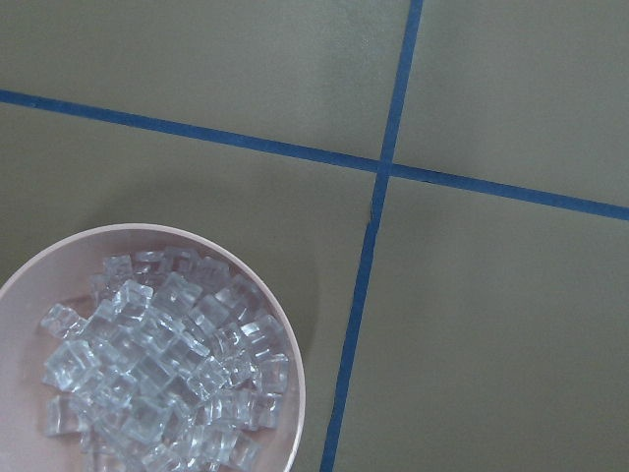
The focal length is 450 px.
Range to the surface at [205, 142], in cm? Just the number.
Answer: 36.6
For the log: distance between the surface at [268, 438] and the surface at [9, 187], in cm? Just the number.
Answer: 28.5
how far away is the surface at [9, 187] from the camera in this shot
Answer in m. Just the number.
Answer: 0.367
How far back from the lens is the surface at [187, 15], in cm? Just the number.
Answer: 36.9
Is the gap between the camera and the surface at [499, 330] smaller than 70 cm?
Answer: yep
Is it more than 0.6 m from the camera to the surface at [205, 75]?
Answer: nope
